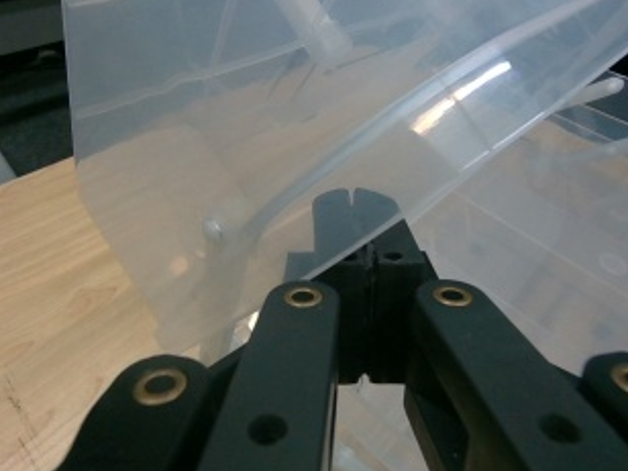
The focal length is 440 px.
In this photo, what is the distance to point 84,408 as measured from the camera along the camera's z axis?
0.287 metres

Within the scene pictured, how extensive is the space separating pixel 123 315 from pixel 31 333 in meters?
0.063

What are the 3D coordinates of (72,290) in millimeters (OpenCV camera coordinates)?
(-190, 43, 348)

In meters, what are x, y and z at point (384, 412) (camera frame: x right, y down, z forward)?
(0.047, 0.120, 0.297)

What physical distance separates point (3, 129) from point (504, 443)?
1890mm

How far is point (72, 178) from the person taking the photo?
43.9cm

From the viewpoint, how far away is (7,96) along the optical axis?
1671 millimetres

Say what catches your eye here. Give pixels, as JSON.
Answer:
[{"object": "translucent lid", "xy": [294, 90]}]

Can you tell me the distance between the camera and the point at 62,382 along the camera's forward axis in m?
0.298

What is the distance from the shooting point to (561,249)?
402 mm

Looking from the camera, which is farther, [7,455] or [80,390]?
[80,390]

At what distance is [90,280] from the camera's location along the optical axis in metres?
0.356

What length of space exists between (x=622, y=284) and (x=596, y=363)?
1.303 feet

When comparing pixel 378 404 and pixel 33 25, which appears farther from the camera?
pixel 33 25

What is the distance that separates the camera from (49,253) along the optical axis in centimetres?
37.2

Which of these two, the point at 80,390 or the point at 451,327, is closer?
the point at 451,327

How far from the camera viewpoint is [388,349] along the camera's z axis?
0.092 m

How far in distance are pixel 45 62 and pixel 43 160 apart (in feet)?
2.305
